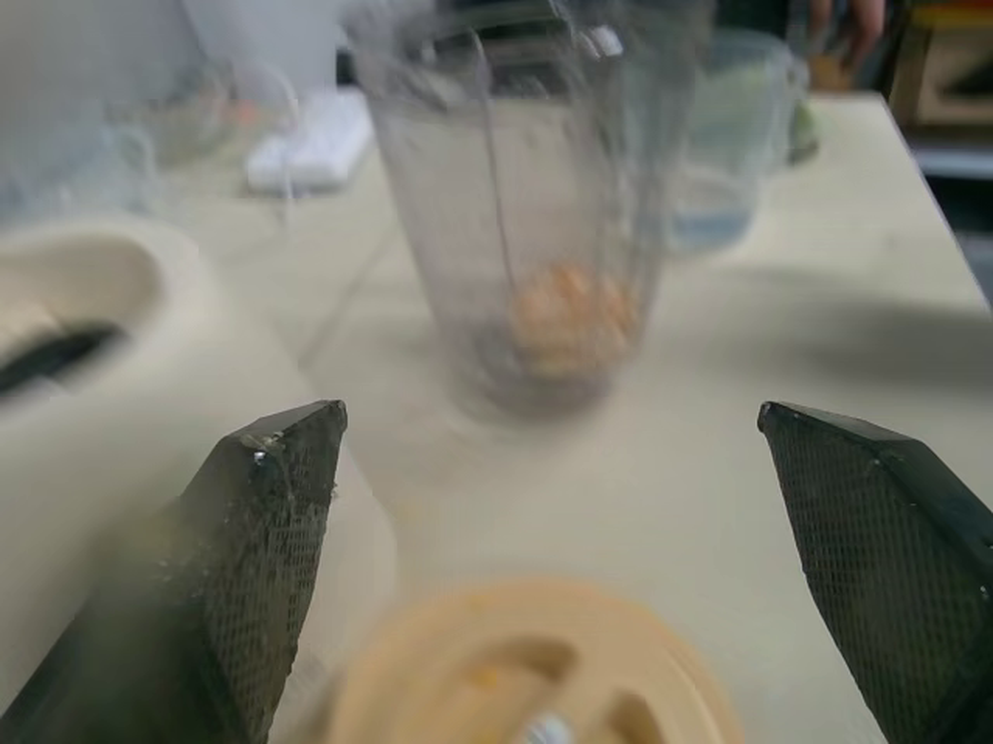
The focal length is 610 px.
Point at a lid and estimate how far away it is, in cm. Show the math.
Position in the image: (525, 659)
Endpoints: (356, 661), (698, 661)
Size in the image = 698 - 356 = 342 px
Actual size: about 10.8 cm
Depth = focal length * actual size / size in the image = 610 * 10.8 / 342 = 19.3 cm
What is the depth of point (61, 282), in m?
0.176
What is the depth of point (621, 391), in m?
0.304
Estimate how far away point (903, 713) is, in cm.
6.5
